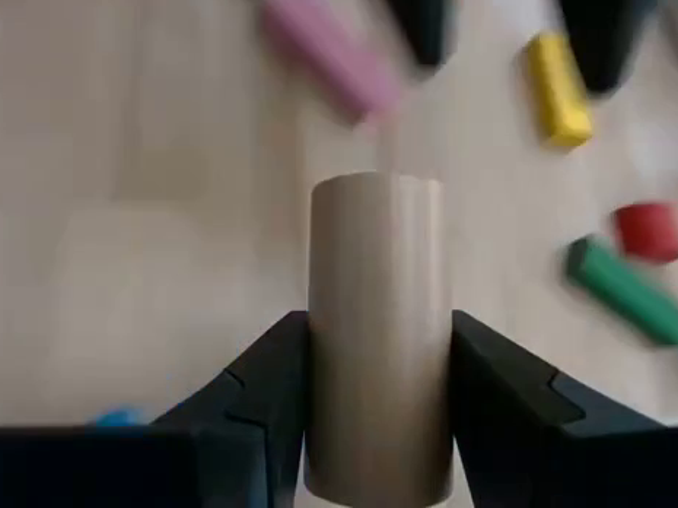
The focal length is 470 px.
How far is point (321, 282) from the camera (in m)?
0.09
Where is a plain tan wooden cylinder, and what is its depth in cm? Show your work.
Position in the image: (379, 443)
Opposite edges: (312, 338), (449, 341)
Size in the image = √((449 − 312)² + (341 − 338)²) = 137 px
Physical size ≈ 2.6 cm
Distance = focal length × physical size ÷ size in the image = 470 × 2.6 ÷ 137 = 8.9 cm
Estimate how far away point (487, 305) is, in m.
0.22
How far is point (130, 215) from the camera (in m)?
0.17
